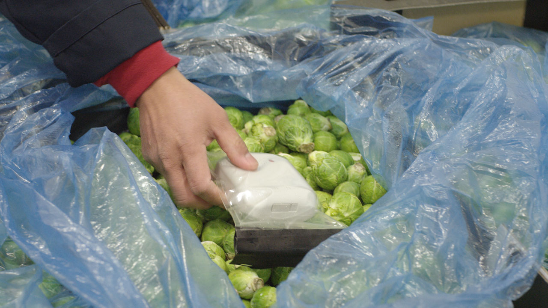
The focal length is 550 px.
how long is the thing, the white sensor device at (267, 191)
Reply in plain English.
I'd put the white sensor device at (267, 191) at 130 mm.

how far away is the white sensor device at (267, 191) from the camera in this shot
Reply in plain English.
It's roughly 679 mm from the lens.

